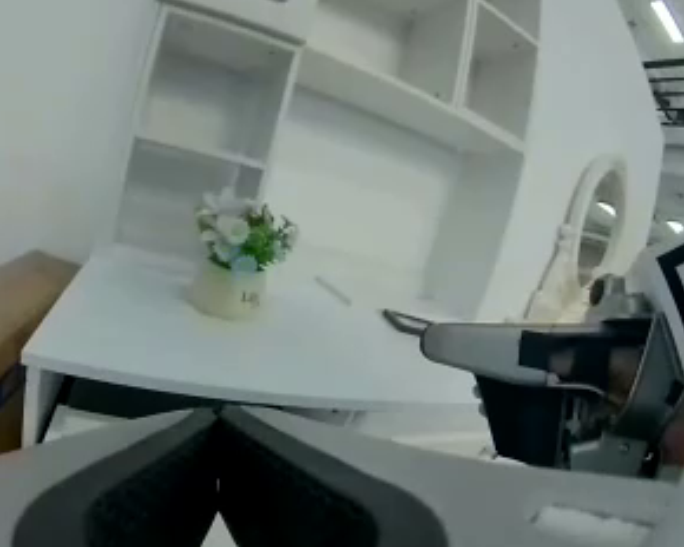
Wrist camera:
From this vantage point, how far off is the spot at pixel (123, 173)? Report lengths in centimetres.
53.6 cm
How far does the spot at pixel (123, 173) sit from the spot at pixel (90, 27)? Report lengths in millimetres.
456 mm
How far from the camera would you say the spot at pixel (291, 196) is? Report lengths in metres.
0.960 m
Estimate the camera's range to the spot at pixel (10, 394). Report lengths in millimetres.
385 mm
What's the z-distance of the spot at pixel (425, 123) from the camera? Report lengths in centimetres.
97.3 cm
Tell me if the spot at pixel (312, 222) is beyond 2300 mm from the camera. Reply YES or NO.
NO
